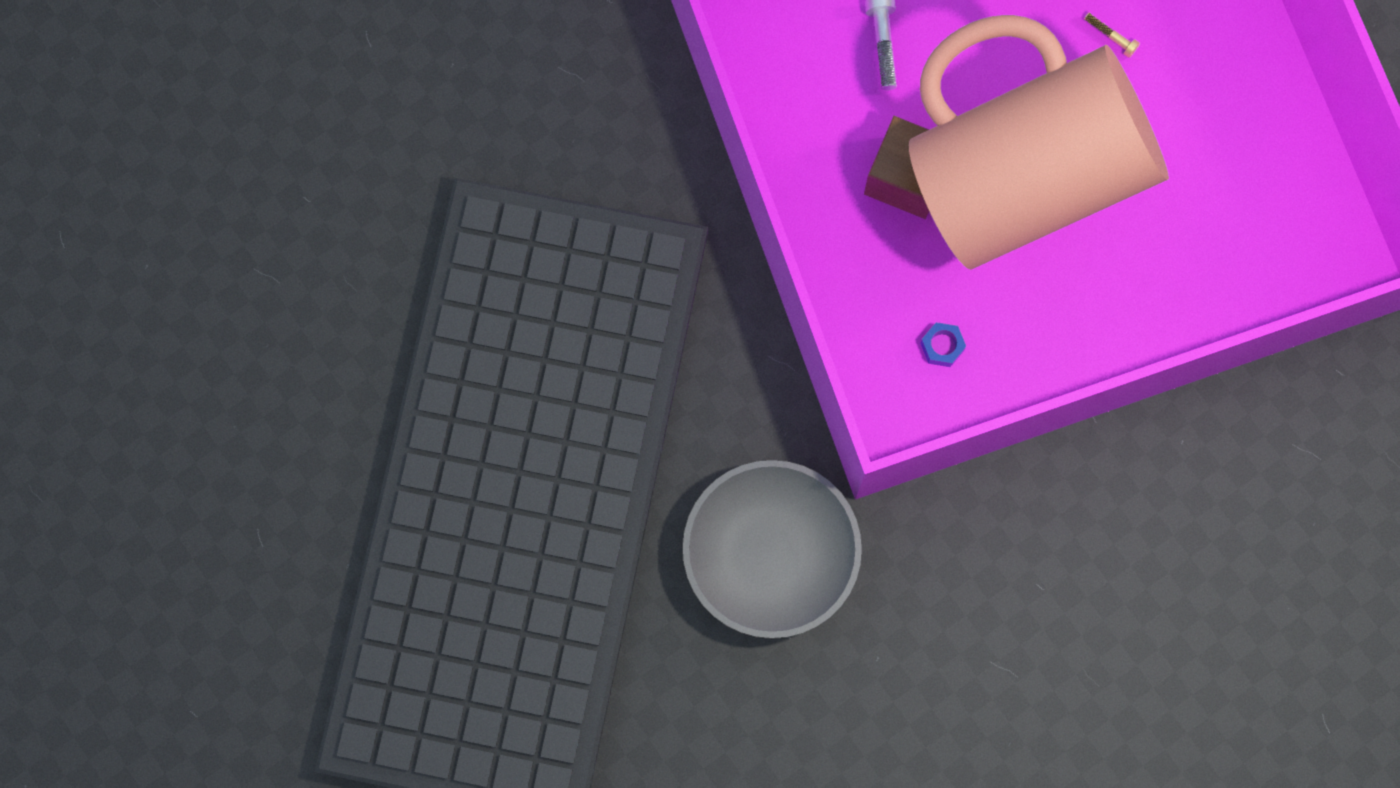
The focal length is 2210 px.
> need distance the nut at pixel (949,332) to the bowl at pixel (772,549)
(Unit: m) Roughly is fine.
Around 0.14 m.
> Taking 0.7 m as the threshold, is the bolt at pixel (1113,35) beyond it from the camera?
Yes.
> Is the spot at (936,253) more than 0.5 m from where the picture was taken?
Yes.
